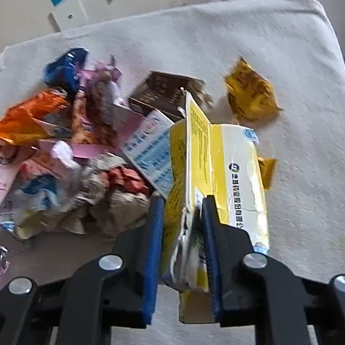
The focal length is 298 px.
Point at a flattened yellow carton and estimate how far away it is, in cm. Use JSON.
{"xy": [223, 161], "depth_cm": 15.1}
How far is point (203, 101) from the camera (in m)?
0.291
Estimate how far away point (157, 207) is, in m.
0.108
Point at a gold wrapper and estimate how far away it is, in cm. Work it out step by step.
Location: (250, 91)
Opposite edges: (227, 100), (271, 83)
Span in the image = √((271 − 227)² + (100 − 83)²) = 47 px
Real span ≈ 4.6 cm
Distance from the camera = focal length × real span / span in the image = 298 × 4.6 / 47 = 29.2 cm
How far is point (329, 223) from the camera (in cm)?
22.4
